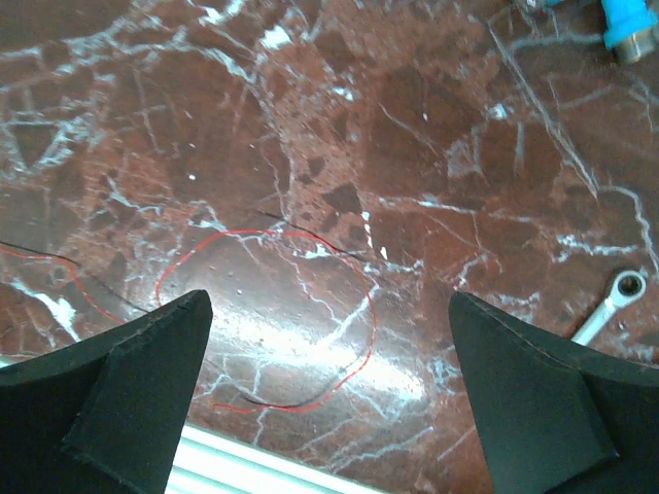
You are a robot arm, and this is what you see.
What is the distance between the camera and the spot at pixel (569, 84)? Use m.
0.277
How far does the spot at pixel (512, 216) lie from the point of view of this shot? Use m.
0.293
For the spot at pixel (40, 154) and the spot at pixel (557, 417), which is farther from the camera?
spot at pixel (40, 154)
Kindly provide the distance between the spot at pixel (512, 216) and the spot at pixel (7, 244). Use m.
0.416
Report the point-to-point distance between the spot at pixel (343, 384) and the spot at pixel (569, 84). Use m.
0.276
